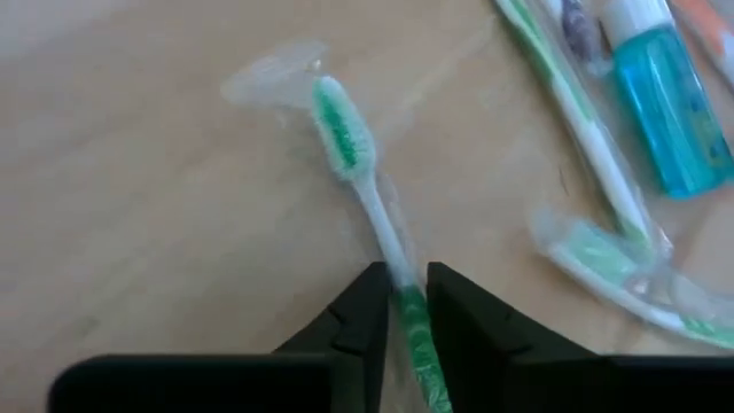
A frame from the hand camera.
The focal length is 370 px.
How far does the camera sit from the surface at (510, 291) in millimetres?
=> 113 millimetres
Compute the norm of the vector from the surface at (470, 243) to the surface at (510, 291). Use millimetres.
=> 20 millimetres
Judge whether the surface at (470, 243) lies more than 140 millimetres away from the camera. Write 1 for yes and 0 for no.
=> 0
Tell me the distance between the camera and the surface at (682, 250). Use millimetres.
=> 137 millimetres
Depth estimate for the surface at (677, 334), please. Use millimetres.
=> 131 millimetres
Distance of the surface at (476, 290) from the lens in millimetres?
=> 85 millimetres
